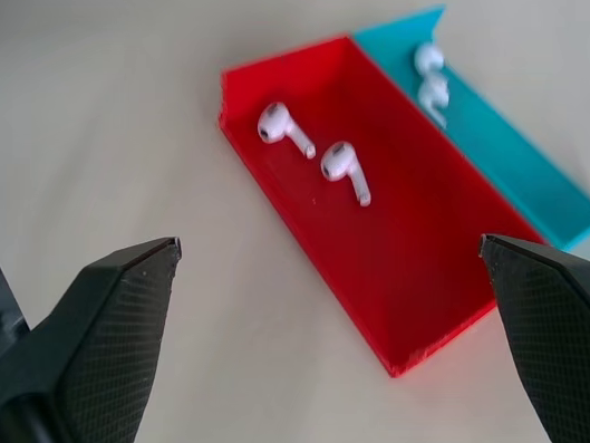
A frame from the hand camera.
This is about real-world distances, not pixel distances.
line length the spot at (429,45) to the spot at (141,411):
28 centimetres
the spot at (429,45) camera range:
29 centimetres
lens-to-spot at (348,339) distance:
18 centimetres
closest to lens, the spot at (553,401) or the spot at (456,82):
The spot at (553,401)
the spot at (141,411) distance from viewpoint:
8 centimetres
